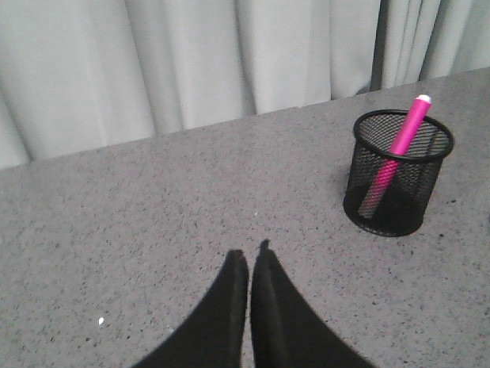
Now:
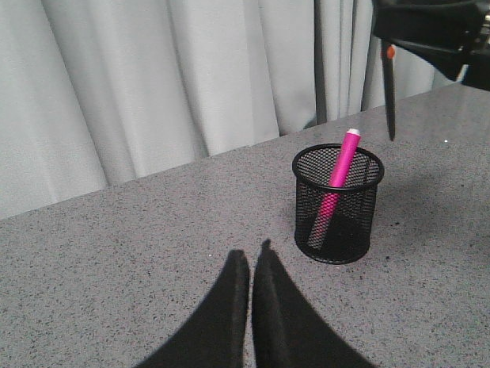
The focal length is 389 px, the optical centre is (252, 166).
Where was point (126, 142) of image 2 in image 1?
[176, 92]
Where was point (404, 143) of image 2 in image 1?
[465, 118]
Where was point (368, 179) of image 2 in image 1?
[432, 151]
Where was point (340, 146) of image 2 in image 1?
[407, 113]
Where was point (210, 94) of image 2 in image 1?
[264, 49]
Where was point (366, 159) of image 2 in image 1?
[434, 129]
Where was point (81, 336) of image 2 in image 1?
[129, 278]
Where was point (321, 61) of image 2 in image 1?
[384, 22]
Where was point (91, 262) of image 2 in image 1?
[140, 208]
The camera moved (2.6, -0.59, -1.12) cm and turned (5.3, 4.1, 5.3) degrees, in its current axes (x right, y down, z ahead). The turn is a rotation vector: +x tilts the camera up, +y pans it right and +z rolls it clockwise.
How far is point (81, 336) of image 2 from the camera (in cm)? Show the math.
In image 1: (129, 278)
Lens distortion: small
Corrected for the turn = (129, 278) rotated by (-5.3, -4.1, -5.3) degrees = (106, 335)
Shift in x = 106 - 81 = 25 px
Pixels from centre = 106 - 252 = -146 px
Depth = (focal length * move right - pixels from centre * move ahead) / shift = (389 * 2.6 - (-146) * (-1.12)) / 25 = (1011.4 - 163.52) / 25 = 847.88 / 25 = 33.9 cm
